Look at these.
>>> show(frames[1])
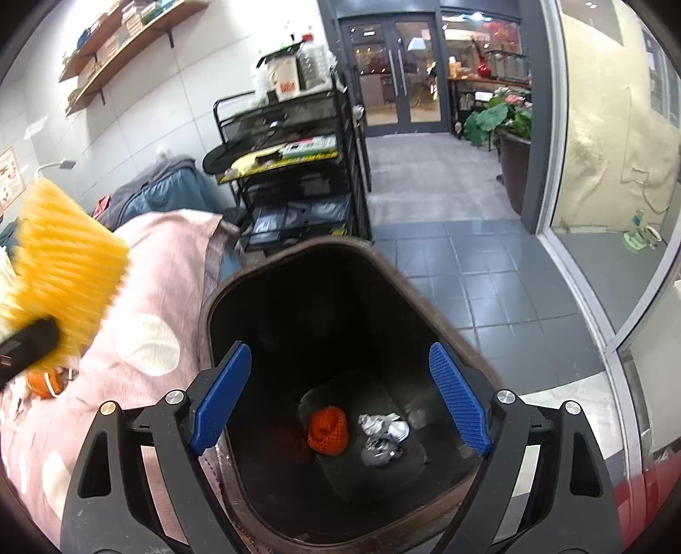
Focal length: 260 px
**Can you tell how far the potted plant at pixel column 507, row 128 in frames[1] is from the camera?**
54.2 in

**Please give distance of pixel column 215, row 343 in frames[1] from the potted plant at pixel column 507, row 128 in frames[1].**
81.2 in

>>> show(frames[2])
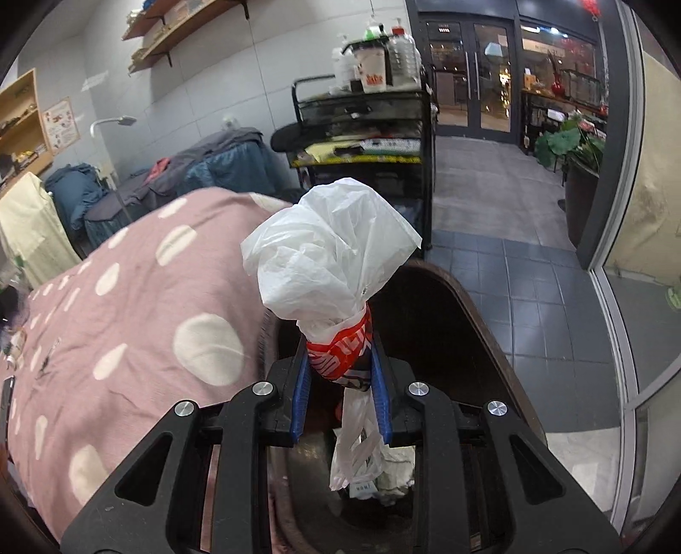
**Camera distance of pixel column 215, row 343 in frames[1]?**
9.4 in

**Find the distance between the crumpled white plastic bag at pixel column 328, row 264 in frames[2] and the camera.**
3.8 in

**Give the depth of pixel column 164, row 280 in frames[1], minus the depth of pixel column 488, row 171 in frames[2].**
-81.6 in

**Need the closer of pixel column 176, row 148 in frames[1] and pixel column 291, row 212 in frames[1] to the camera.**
Pixel column 291, row 212 in frames[1]

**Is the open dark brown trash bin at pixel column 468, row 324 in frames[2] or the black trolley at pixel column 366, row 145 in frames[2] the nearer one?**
The open dark brown trash bin

